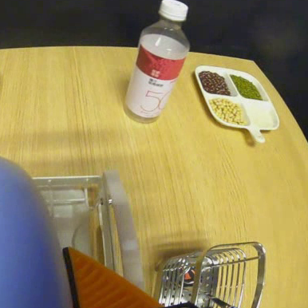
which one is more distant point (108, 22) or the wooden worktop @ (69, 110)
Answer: point (108, 22)
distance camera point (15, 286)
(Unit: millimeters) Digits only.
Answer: 61
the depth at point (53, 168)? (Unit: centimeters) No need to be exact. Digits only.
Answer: 30
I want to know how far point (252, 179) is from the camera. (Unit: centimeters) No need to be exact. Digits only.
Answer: 37
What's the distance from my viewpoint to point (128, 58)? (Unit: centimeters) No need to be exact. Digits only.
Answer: 45
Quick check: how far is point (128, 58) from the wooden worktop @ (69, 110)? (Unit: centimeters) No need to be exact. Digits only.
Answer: 18
